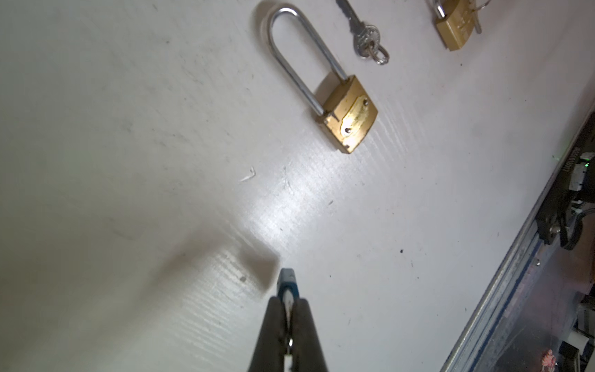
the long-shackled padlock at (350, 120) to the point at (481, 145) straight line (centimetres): 17.0
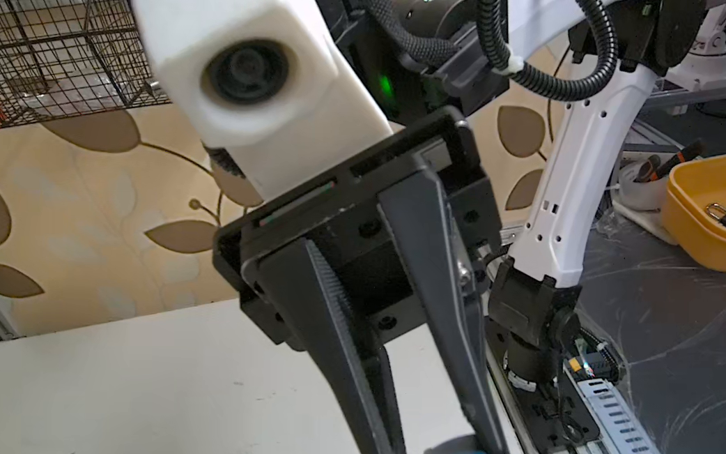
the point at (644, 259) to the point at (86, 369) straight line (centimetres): 81.9
